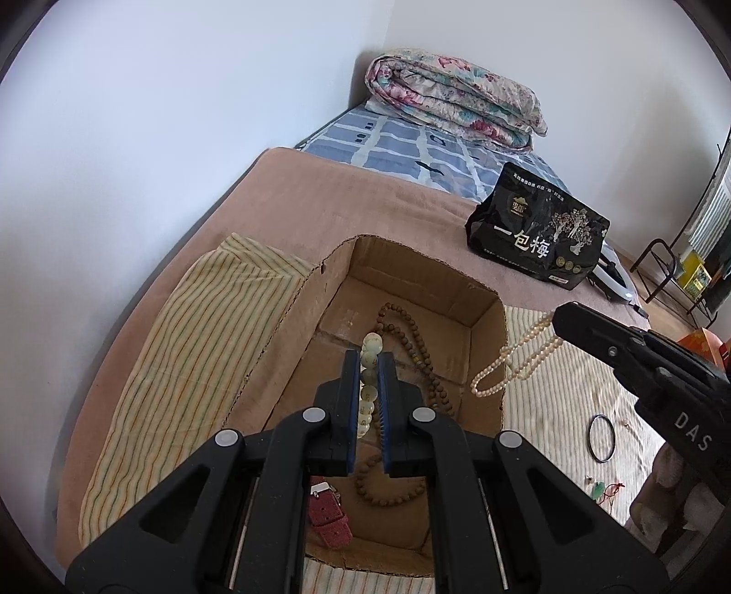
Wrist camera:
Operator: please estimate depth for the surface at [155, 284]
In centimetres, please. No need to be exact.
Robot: 25cm
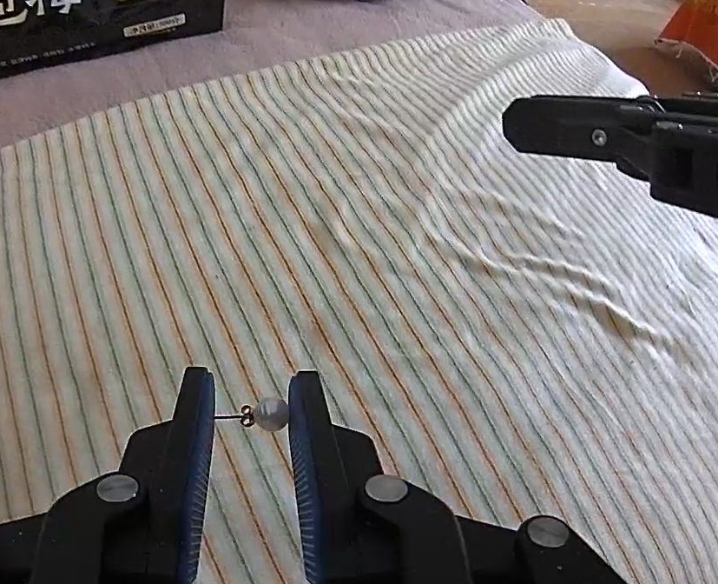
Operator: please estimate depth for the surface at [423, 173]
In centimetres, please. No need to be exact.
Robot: 30cm
